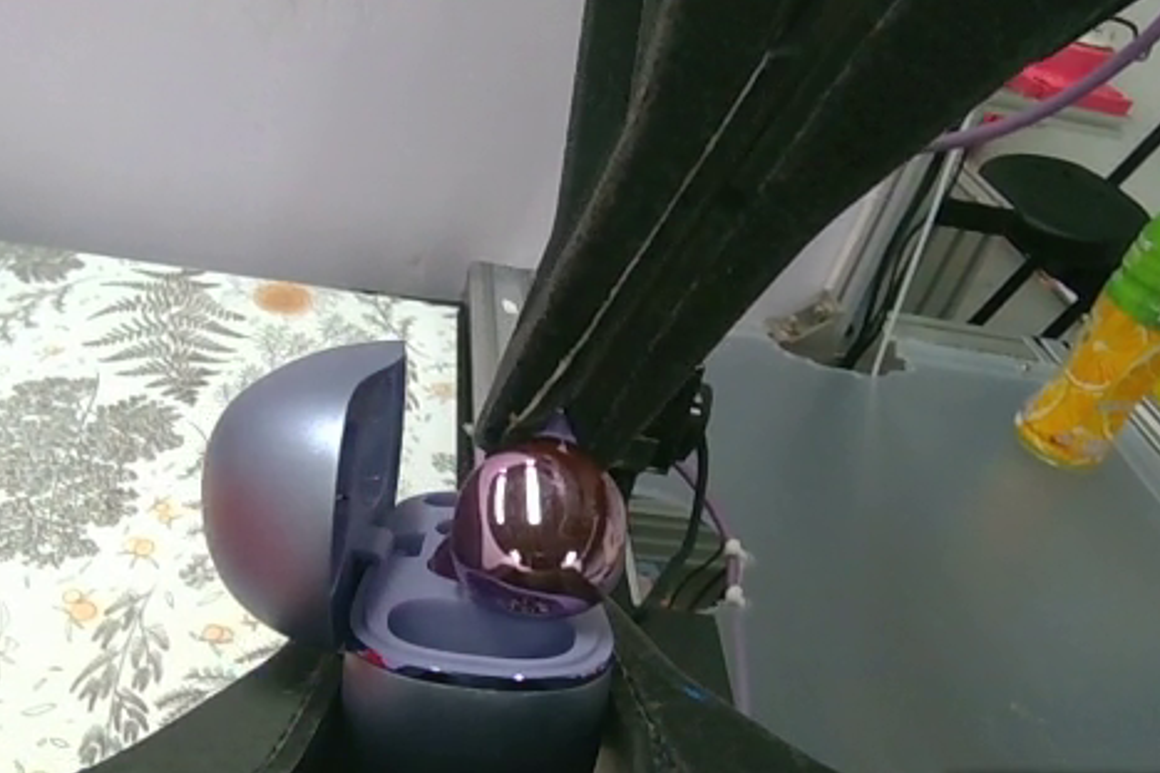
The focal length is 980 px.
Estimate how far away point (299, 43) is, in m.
0.64
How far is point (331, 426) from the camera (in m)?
0.09
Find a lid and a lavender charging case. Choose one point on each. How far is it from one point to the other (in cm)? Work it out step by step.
Lid: pixel (304, 448), depth: about 8.9 cm
Lavender charging case: pixel (470, 702), depth: about 8.8 cm
Gap across the image: about 2.7 cm
Depth gap = 8.9 - 8.8 = 0.1 cm
Straight-line distance = sqrt(gap across the image^2 + depth gap^2) = sqrt(2.7^2 + 0.1^2) = 2.7 cm
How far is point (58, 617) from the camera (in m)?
0.45
